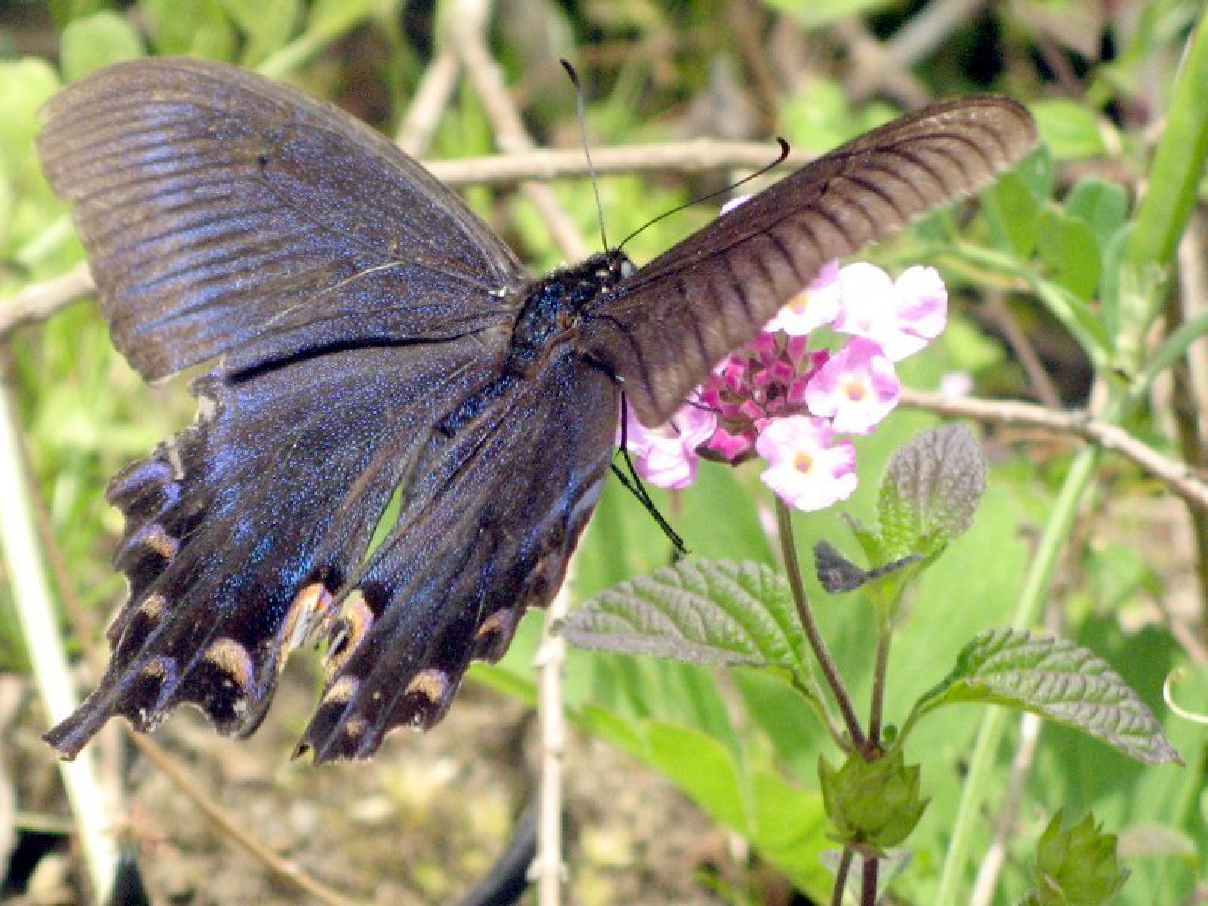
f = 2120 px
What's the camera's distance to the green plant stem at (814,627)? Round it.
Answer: 7in, roughly.
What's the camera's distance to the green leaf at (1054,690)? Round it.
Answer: 7in, roughly.
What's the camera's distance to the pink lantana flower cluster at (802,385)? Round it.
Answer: 8in, roughly.
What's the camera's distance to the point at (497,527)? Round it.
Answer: 9in, roughly.
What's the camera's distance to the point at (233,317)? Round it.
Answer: 10in, roughly.
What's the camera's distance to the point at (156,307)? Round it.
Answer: 10in, roughly.
